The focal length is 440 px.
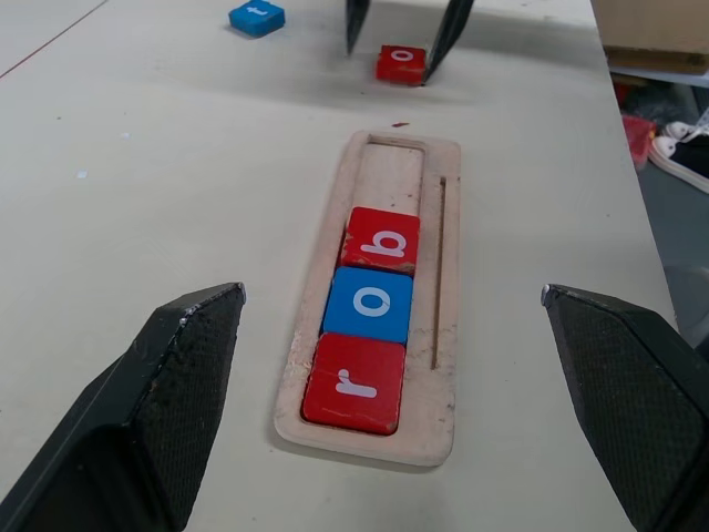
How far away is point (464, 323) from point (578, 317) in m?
0.083

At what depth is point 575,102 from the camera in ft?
0.899

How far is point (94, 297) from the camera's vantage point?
170 mm

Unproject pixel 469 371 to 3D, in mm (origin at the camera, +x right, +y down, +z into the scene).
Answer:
(42, 36, 157)

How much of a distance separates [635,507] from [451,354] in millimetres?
89

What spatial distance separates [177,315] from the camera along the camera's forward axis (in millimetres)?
75

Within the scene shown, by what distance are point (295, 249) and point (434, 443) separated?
9.7 cm

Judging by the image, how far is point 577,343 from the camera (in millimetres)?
88

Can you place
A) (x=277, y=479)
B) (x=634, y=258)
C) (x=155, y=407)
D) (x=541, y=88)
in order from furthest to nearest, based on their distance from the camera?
(x=541, y=88), (x=634, y=258), (x=277, y=479), (x=155, y=407)

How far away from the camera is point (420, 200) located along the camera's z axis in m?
0.209

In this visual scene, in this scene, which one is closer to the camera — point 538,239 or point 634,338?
point 634,338

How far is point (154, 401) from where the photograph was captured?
6.3 centimetres

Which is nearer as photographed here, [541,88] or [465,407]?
[465,407]

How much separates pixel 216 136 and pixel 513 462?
0.675ft

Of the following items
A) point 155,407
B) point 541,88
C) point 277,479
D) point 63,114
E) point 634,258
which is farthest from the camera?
point 541,88

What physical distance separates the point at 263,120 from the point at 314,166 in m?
0.049

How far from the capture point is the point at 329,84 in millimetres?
270

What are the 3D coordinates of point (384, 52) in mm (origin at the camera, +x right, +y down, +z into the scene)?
(21, -140, 277)

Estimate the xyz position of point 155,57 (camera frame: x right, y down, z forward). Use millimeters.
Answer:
(-129, -140, 283)

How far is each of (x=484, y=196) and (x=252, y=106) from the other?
0.142 m

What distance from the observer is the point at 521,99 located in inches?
10.68

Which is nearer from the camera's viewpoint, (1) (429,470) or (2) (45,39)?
(1) (429,470)

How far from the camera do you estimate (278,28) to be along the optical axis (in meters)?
0.313
